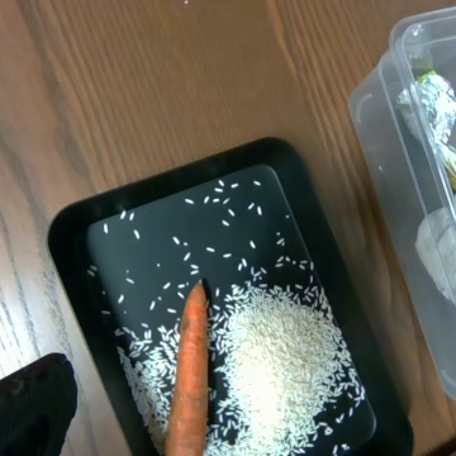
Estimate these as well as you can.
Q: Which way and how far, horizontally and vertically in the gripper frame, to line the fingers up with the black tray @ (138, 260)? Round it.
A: Left 0.09 m; down 0.08 m
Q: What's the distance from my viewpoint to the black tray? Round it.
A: 0.31 m
